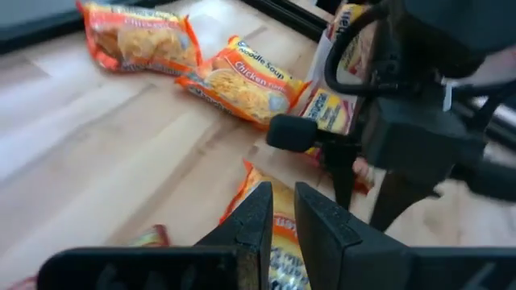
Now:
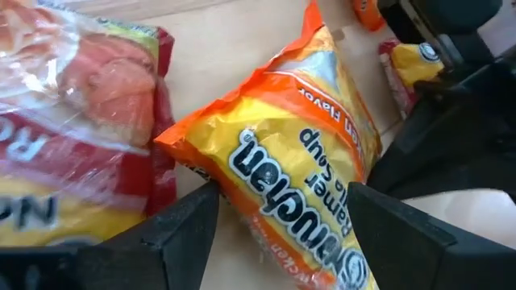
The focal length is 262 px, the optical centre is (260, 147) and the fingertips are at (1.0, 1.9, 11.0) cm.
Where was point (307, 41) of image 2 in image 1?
[245, 183]
